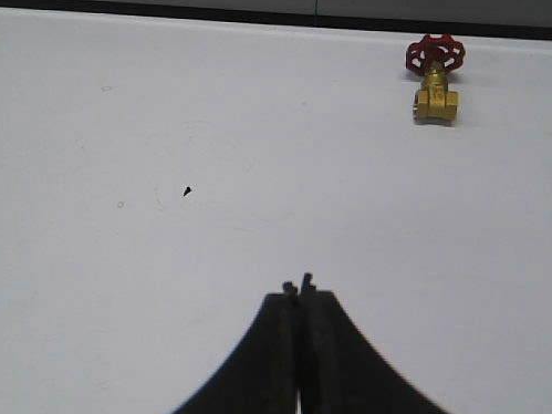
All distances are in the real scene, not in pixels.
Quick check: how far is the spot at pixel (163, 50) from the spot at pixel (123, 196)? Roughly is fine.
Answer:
19 centimetres
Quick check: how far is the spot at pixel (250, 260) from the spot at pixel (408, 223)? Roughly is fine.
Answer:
12 centimetres
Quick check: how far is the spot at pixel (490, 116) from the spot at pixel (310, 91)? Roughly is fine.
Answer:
16 centimetres
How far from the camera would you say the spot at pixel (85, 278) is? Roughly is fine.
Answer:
39 centimetres
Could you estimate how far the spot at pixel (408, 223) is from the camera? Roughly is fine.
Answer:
41 centimetres
